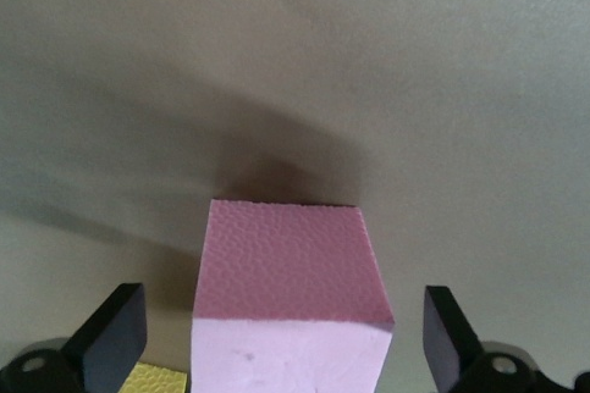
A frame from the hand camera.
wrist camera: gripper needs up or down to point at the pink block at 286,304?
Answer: up
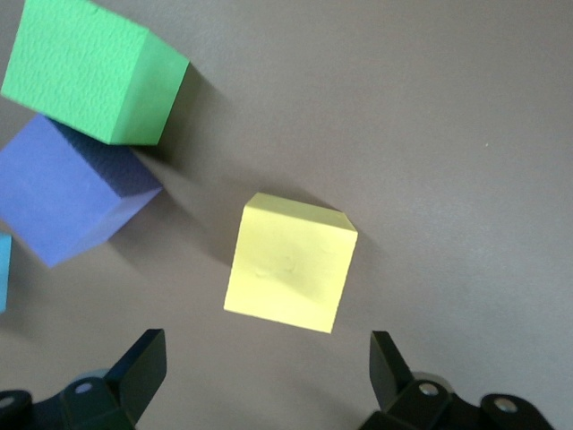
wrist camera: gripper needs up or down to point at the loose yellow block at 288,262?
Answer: up
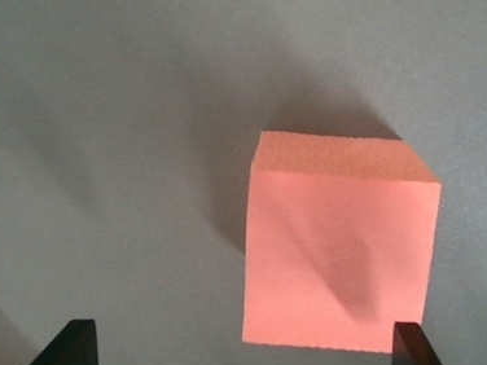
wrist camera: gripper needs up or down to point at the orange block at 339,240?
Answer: up
